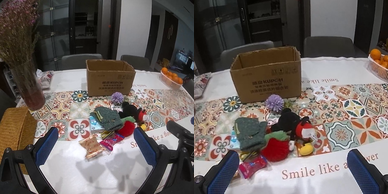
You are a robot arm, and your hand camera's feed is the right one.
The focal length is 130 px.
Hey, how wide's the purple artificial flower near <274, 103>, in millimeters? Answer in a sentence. The width across the purple artificial flower near <274, 103> works out to 58 millimeters.
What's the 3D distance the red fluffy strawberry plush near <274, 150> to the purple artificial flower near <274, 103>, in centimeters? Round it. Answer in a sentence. The vector from the red fluffy strawberry plush near <274, 150> to the purple artificial flower near <274, 103> has a length of 16 centimeters.
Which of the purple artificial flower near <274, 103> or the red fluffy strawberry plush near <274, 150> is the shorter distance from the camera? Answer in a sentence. Of the purple artificial flower near <274, 103> and the red fluffy strawberry plush near <274, 150>, the shallower in depth is the red fluffy strawberry plush.
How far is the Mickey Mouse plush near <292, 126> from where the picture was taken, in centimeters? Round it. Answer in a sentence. Measured from the camera, the Mickey Mouse plush near <292, 126> is 34 centimeters away.
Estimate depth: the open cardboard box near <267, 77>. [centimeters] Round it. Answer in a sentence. The open cardboard box near <267, 77> is at a depth of 41 centimeters.
